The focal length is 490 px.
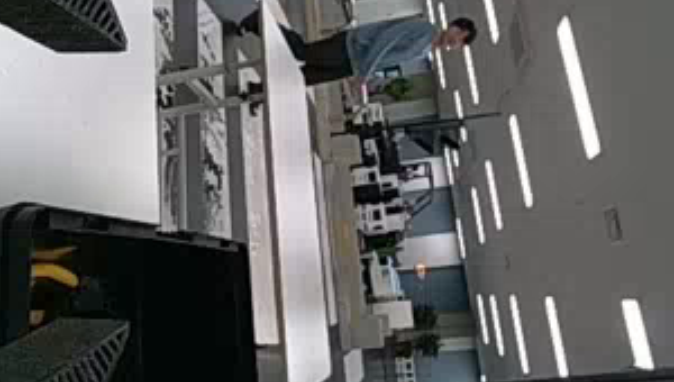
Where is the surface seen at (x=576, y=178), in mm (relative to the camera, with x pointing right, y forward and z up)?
(2191, 4631, 115)

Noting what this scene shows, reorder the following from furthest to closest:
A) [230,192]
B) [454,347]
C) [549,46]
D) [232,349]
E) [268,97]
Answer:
[454,347] → [549,46] → [230,192] → [268,97] → [232,349]

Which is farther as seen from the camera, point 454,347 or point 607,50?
point 454,347

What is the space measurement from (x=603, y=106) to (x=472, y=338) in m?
5.606

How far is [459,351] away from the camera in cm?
856.9

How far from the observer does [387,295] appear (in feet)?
28.769

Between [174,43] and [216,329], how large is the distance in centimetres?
227.0

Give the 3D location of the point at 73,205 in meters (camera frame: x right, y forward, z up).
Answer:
(-0.281, 0.501, -0.016)

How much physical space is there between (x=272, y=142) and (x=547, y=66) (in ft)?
14.384

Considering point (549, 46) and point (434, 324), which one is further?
point (434, 324)

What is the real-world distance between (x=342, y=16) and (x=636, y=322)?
5770mm

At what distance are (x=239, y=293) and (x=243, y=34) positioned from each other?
11.809 feet

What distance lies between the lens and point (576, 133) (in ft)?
14.807

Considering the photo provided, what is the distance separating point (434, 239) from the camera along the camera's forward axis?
886.2cm

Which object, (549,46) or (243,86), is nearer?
(243,86)

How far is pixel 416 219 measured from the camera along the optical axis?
8964 millimetres

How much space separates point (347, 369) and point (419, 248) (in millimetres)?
2920

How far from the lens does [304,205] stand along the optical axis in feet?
5.667

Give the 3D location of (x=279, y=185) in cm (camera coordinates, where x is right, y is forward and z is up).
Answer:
(-16.8, 140.8, 1.6)

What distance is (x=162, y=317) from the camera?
58.2 centimetres

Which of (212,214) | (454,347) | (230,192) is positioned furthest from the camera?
(454,347)

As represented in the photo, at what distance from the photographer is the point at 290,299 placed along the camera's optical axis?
54.00 inches

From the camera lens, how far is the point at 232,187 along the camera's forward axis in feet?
10.316
